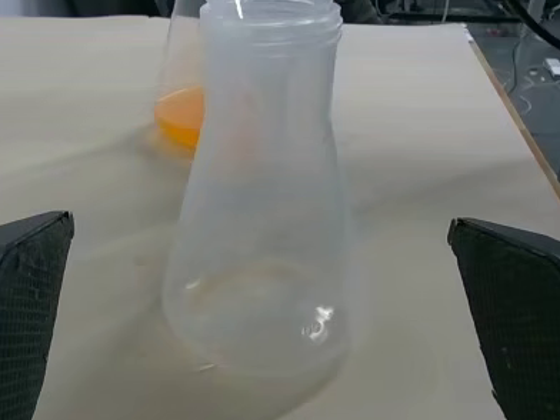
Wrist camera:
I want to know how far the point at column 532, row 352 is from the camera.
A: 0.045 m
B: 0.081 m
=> B
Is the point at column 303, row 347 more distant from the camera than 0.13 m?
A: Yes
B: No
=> A
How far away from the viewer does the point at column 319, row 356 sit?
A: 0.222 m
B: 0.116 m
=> A
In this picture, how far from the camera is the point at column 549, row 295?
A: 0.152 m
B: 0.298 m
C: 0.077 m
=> C
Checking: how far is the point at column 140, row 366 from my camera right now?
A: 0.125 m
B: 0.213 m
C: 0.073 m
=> B
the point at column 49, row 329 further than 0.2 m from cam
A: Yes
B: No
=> B
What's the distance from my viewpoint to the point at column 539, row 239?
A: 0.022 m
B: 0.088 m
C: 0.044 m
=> B
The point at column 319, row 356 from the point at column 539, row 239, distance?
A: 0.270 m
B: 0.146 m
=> B
